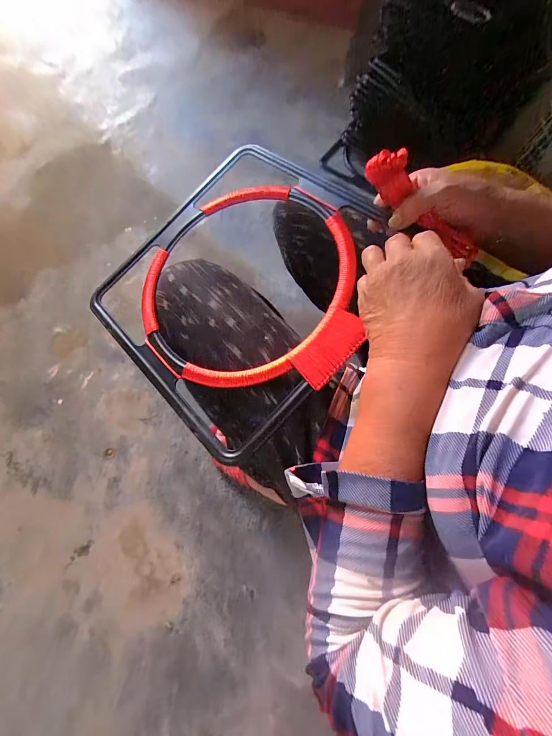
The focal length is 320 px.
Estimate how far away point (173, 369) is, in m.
0.388
